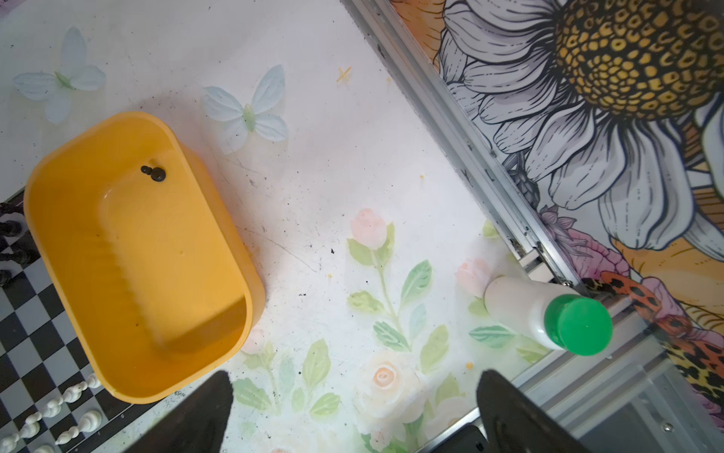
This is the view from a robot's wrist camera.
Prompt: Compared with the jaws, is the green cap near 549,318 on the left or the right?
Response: Right.

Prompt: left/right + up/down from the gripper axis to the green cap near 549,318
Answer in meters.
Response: Right 0.152 meters and down 0.051 meters.

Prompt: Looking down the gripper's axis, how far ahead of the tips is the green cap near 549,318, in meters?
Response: 0.085 meters.

